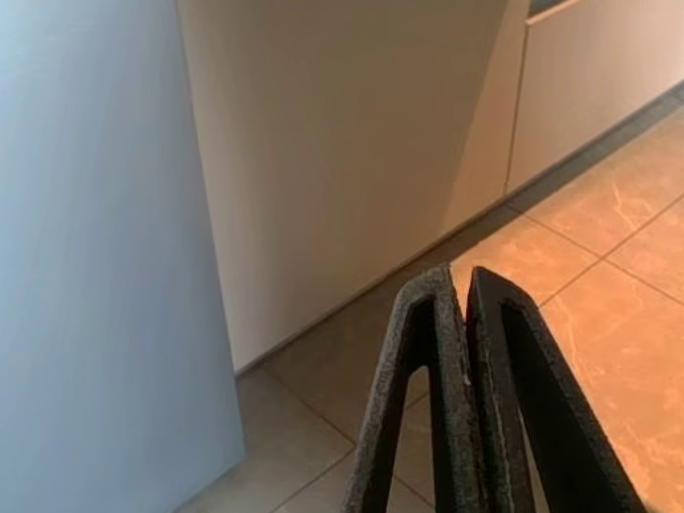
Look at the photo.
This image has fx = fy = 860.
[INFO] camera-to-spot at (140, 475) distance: 101.9 cm
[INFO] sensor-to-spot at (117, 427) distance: 95.1 cm
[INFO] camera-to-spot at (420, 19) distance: 110.6 cm
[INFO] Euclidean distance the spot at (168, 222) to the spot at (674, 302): 92.4 cm
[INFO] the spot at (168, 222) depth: 86.6 cm
